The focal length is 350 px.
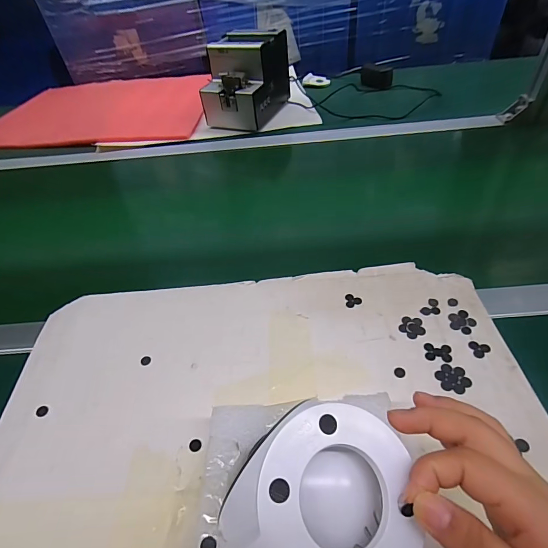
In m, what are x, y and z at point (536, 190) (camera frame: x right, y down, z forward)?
(1.157, -0.368, 1.555)

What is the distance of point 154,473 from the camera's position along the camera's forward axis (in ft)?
0.964

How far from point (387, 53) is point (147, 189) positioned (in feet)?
3.215

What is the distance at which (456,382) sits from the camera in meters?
0.328

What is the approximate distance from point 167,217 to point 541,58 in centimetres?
129.8

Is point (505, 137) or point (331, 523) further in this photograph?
point (505, 137)

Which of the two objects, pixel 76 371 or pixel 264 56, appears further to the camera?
pixel 264 56

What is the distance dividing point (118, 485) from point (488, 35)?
4.372ft

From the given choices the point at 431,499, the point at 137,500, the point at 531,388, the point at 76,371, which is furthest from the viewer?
the point at 76,371

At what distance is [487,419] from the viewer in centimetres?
20.0

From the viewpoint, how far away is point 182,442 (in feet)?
1.014

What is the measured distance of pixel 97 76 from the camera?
3.409 ft

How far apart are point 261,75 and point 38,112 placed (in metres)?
0.644

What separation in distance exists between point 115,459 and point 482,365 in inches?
13.62

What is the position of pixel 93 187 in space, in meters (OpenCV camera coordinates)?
(-0.782, -0.376, 1.530)

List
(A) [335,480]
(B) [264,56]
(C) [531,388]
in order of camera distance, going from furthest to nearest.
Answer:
(B) [264,56]
(C) [531,388]
(A) [335,480]

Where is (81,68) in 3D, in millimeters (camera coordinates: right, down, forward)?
(-559, -597, 1024)

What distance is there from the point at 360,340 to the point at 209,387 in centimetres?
16.1

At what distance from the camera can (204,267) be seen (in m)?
1.670

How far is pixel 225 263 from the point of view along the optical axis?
161.8 cm

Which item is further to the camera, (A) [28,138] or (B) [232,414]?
(A) [28,138]

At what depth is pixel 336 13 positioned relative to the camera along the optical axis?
95.9cm

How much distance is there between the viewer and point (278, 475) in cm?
16.9
